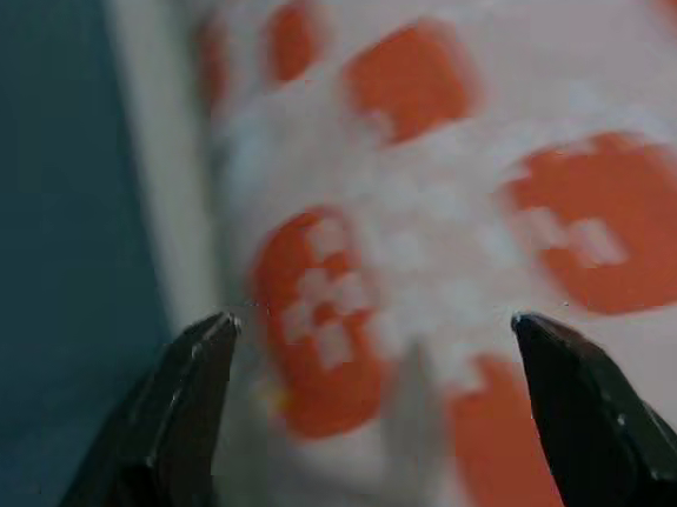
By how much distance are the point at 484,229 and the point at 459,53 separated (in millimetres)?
82

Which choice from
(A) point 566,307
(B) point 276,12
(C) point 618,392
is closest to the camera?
(C) point 618,392

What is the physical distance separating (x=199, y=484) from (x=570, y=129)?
0.169 meters

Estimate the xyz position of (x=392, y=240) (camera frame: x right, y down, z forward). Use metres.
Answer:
(0.022, -0.005, 0.193)

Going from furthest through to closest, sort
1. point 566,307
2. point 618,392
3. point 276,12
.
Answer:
point 276,12, point 566,307, point 618,392

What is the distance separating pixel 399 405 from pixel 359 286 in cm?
4.8

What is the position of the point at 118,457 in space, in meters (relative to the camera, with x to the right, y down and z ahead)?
(-0.030, 0.028, 0.066)

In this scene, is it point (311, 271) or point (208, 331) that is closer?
point (208, 331)

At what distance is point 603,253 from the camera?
0.526ft

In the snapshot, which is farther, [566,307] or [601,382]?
[566,307]

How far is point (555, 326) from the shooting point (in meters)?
0.097

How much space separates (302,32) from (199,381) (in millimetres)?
209

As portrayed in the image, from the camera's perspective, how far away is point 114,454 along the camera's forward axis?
0.219 feet

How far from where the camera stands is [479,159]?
0.185 m

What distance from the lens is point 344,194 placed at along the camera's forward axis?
8.25 inches

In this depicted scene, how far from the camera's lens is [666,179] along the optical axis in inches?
6.38

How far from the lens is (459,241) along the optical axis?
18.0 cm

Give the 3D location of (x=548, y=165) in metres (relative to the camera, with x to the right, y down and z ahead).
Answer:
(0.077, -0.033, 0.175)

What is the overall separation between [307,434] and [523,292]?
10.1 cm

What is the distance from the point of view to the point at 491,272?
0.565 ft

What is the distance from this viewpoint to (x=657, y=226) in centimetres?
15.7

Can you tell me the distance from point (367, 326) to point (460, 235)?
5.0 centimetres

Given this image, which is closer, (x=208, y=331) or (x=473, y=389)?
(x=208, y=331)
